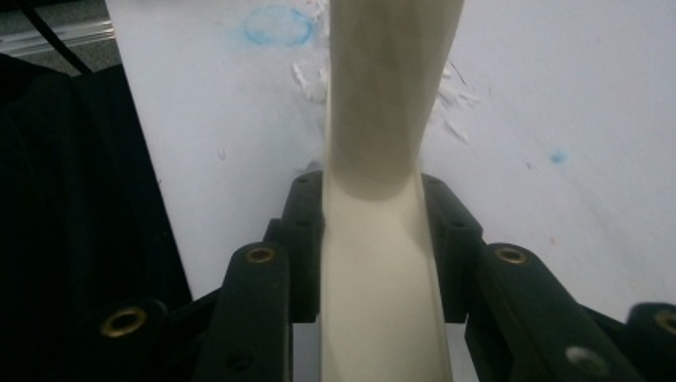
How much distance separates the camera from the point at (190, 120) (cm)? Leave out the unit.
20.6
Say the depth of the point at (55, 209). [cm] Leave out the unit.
20.9
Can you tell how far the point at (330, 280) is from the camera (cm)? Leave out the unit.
8.0
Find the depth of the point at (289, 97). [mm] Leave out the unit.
220
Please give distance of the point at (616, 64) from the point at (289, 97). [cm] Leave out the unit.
25.3
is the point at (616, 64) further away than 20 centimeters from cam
Yes.
